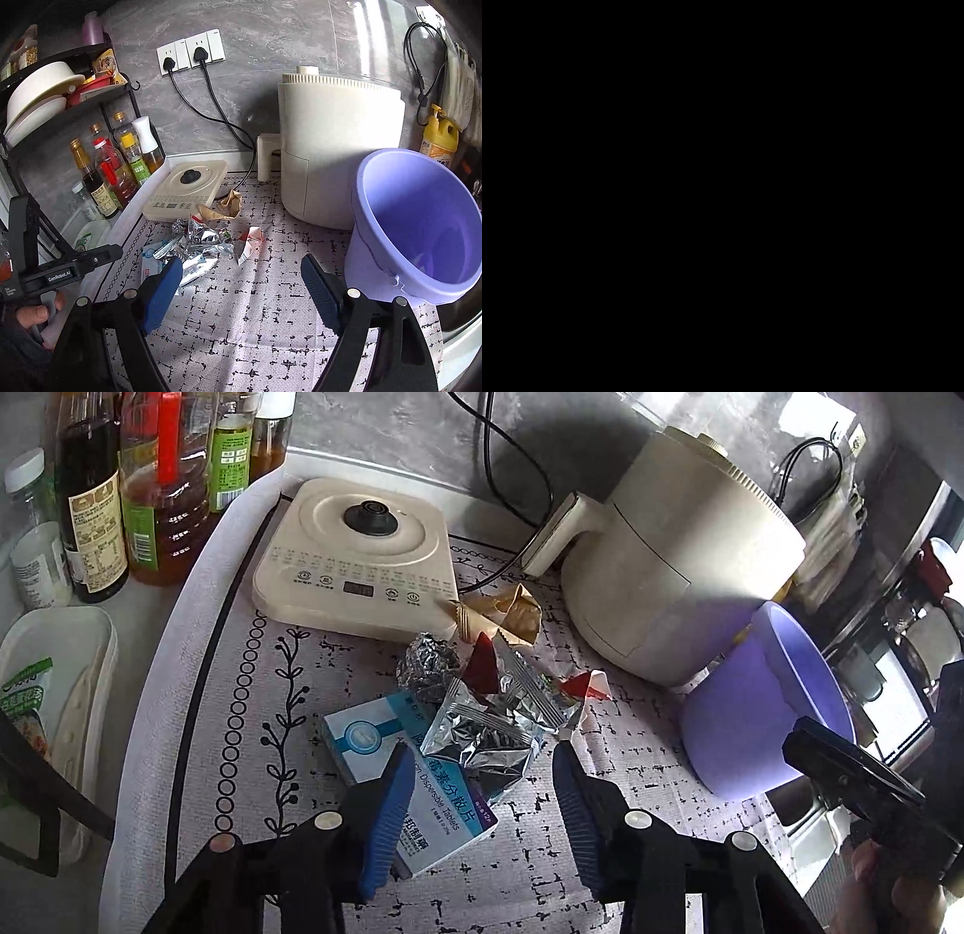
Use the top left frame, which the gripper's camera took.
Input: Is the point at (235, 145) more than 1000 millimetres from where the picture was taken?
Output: no
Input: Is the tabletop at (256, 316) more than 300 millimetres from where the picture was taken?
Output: no
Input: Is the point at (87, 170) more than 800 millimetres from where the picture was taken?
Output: no
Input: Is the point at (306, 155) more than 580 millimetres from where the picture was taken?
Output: no
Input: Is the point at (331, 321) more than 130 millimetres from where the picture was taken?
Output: no
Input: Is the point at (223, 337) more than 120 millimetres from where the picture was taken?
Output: yes
